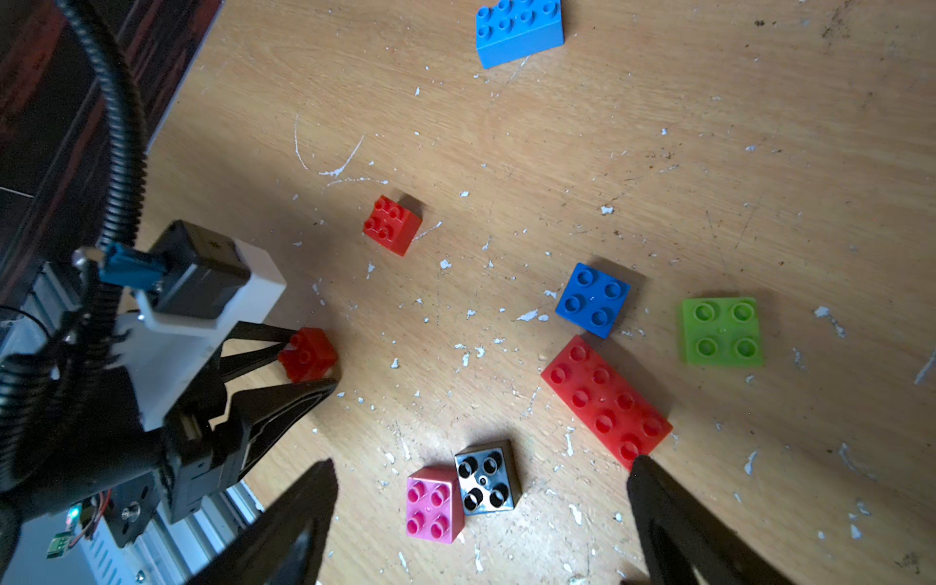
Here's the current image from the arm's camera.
L/R of the blue brick @ column 596, row 293 w.r.t. gripper:
Right
claw tip to the lego @ column 619, row 415 distance:
11.0 cm
three-part gripper move to the pink brick @ column 434, row 496:
Left: 2.4 cm, down: 10.4 cm and forward: 6.2 cm
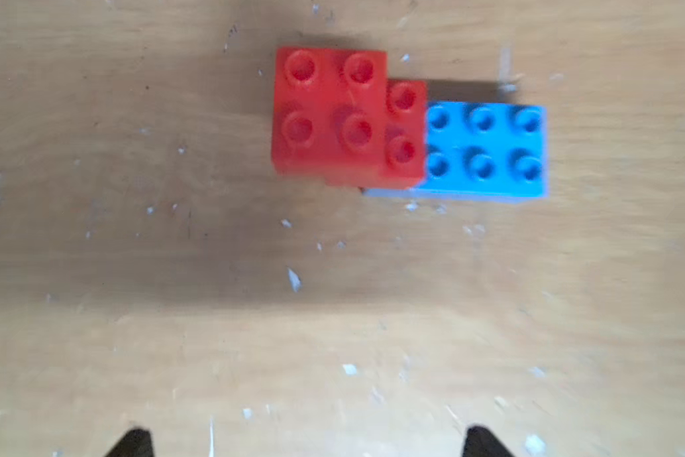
L/R of the blue brick @ column 487, row 140 w.r.t. gripper:
Right
